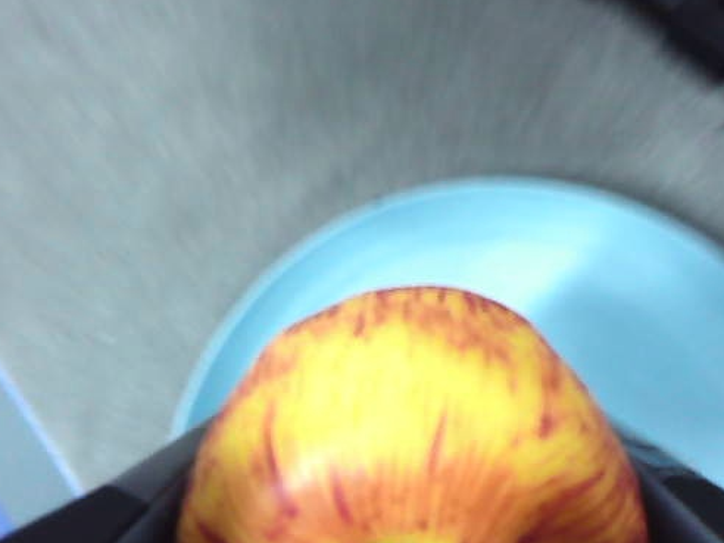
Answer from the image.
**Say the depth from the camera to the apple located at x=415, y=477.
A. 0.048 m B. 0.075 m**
B

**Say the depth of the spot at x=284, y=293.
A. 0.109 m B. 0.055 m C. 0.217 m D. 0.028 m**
C

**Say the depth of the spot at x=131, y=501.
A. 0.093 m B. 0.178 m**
A

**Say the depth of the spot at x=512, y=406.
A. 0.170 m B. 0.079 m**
B

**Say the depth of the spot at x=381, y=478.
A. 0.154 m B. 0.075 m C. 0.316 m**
B

